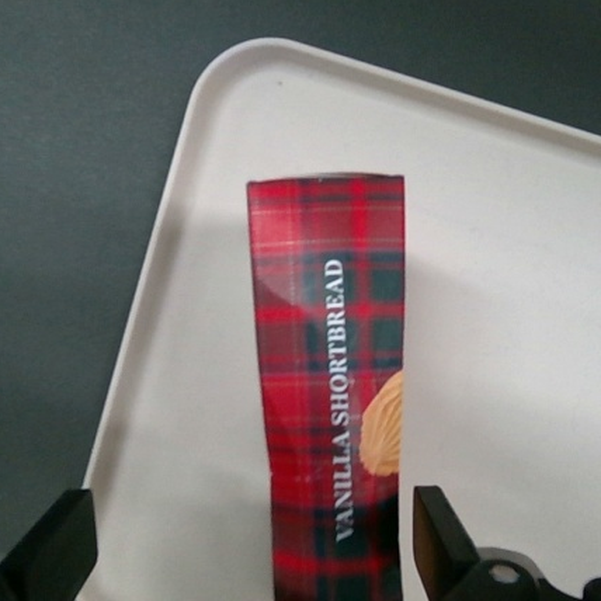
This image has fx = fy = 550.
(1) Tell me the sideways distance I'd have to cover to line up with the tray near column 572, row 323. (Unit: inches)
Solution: Right by 5.3 inches.
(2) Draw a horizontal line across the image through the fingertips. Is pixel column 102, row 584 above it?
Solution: No.
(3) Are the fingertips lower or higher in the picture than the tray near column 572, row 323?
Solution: Lower.
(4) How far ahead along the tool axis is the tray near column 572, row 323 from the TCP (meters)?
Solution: Roughly 0.080 meters.
